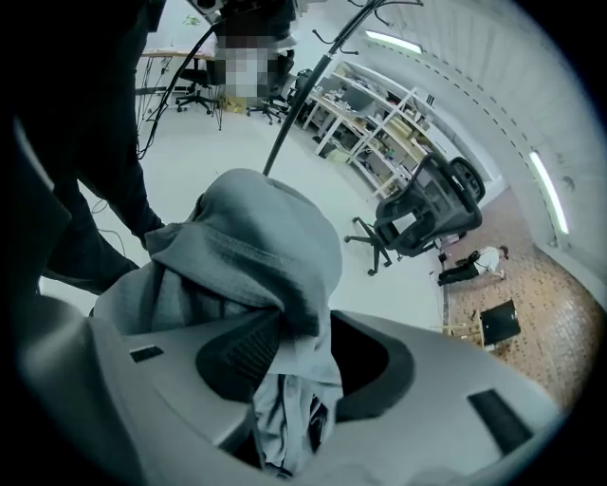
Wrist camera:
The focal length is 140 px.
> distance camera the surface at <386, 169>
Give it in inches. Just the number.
108.9
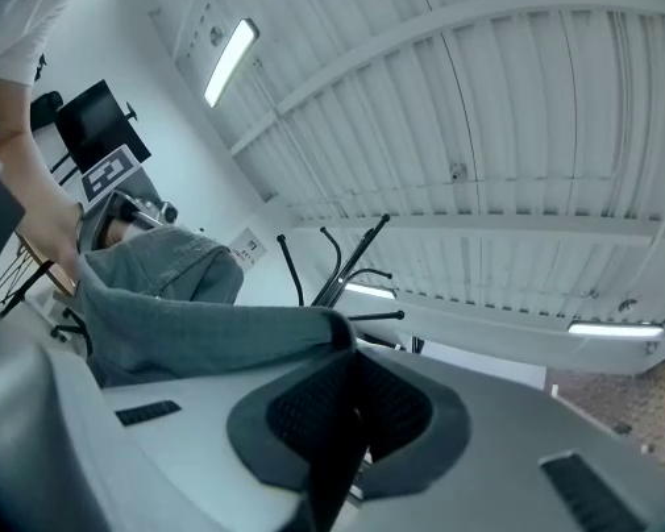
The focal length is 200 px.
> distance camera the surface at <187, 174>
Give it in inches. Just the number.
88.7
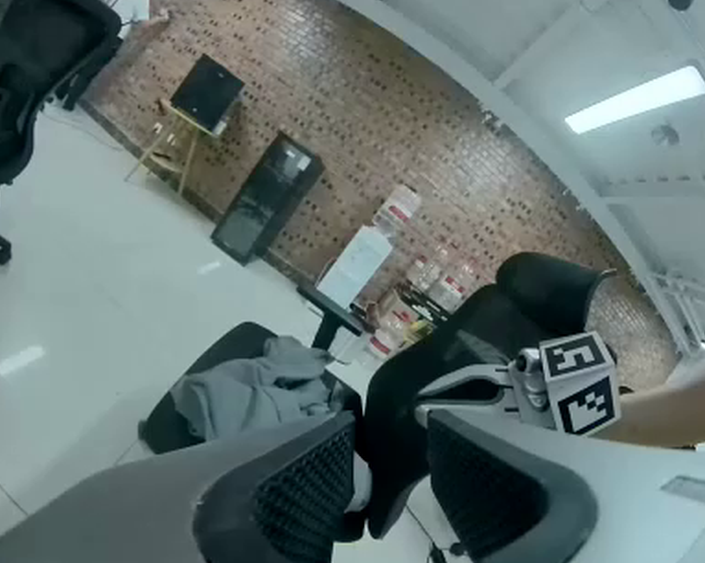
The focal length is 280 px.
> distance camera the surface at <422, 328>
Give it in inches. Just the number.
90.4
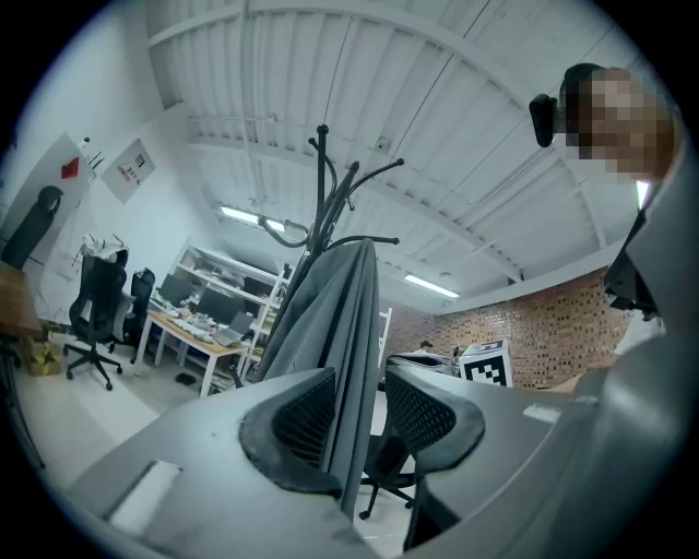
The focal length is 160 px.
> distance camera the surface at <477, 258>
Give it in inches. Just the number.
87.8
